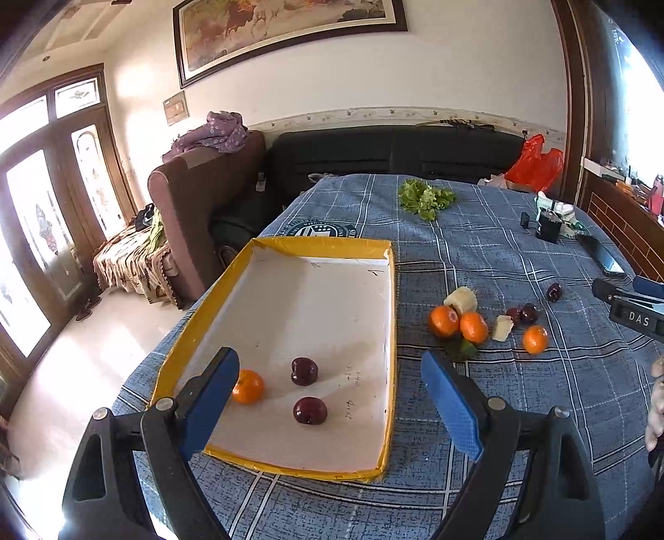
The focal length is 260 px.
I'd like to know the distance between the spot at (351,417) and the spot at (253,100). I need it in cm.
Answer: 214.0 centimeters
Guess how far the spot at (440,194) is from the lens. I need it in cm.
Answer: 53.4 centimeters
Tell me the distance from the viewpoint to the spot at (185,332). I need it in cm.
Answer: 25.6 centimeters
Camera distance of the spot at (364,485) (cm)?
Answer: 15.7 centimeters
